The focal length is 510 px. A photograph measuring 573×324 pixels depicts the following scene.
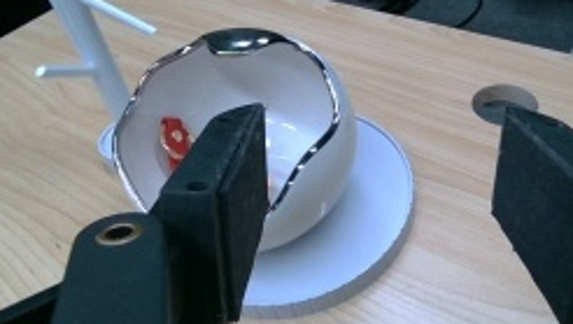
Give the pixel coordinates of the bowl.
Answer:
(313,138)

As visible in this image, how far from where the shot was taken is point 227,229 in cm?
7.7

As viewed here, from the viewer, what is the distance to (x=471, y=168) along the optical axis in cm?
33.6

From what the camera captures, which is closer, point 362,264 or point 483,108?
point 362,264

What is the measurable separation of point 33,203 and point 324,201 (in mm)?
244

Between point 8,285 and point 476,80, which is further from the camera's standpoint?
point 476,80

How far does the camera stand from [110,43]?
0.55m

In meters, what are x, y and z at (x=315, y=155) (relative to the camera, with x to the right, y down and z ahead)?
(0.015, -0.004, 0.250)

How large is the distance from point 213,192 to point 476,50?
16.02 inches

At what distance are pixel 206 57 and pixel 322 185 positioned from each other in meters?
0.12

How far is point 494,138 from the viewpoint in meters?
0.35

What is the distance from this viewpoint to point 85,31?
33.9 centimetres

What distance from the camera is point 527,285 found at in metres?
0.27

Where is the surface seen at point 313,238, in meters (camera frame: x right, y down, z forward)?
(0.017, 0.046, 0.308)

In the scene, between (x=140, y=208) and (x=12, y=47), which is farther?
(x=12, y=47)

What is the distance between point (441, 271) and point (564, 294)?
222 mm

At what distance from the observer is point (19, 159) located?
44.1 centimetres

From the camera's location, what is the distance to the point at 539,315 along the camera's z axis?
0.26 m
